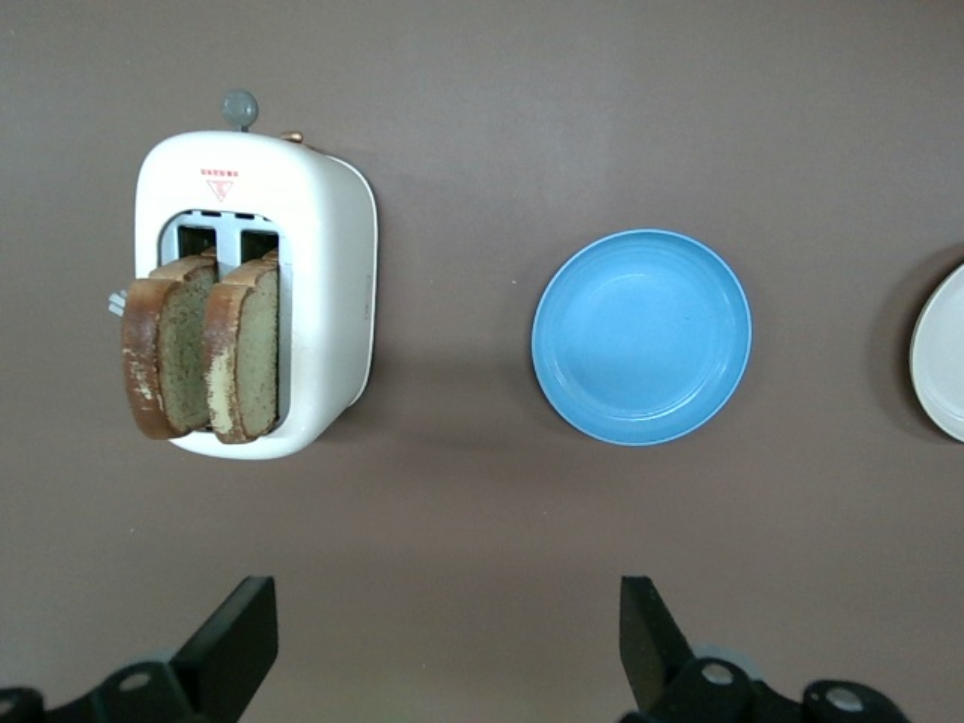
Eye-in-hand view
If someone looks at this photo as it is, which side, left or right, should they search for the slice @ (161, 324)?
left
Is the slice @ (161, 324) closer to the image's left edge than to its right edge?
yes
